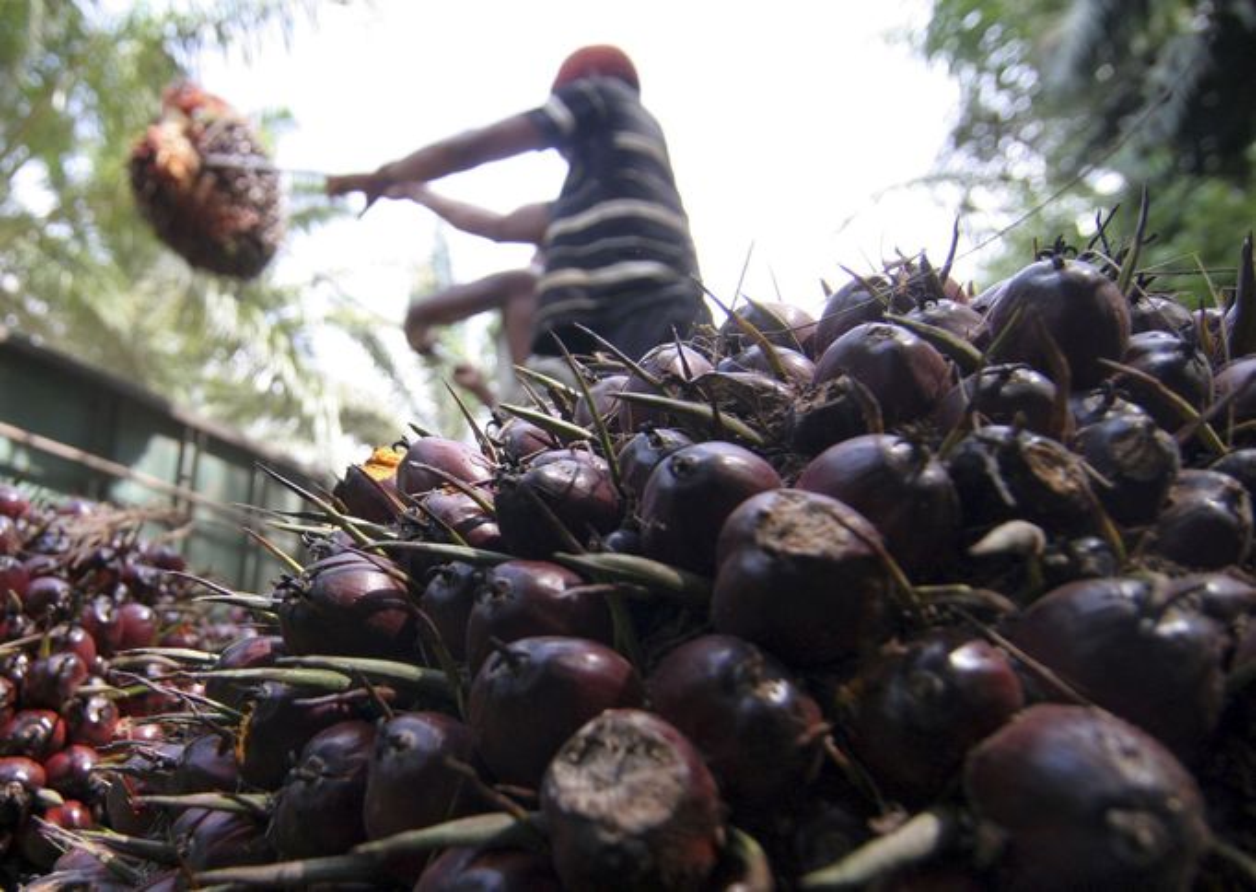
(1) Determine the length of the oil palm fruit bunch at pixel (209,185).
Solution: About 48 cm.
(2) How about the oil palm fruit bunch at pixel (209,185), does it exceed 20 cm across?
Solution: Yes.
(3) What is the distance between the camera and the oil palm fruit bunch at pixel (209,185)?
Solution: About 347 cm.
